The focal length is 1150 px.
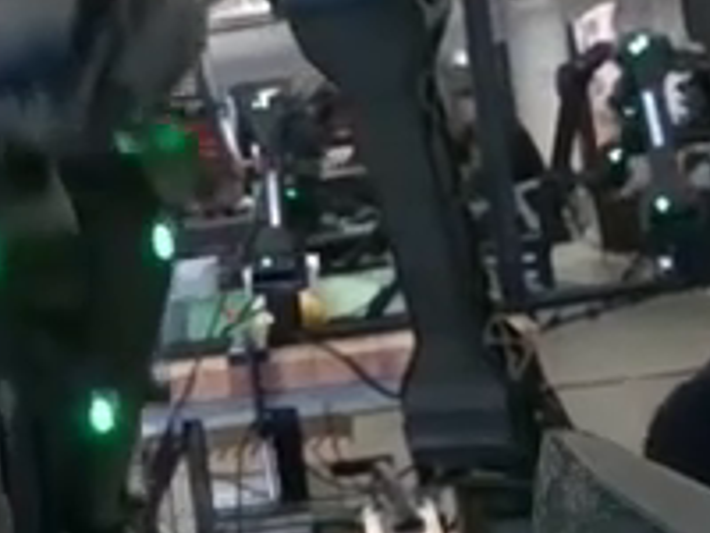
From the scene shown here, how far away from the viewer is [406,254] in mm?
625

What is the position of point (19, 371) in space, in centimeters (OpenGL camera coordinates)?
(-9.7, -3.0, -32.2)

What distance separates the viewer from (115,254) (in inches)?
13.60

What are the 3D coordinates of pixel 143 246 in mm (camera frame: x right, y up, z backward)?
(-66, 6, -354)

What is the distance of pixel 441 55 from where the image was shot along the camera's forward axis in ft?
1.917

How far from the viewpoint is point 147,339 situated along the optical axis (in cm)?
36.4

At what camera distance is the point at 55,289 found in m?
0.325

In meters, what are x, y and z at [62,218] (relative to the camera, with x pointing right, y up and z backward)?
(-0.085, 0.014, -0.324)

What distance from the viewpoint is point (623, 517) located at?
0.092 m

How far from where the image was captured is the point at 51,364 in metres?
0.332

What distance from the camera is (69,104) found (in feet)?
1.045

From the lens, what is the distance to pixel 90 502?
347 mm
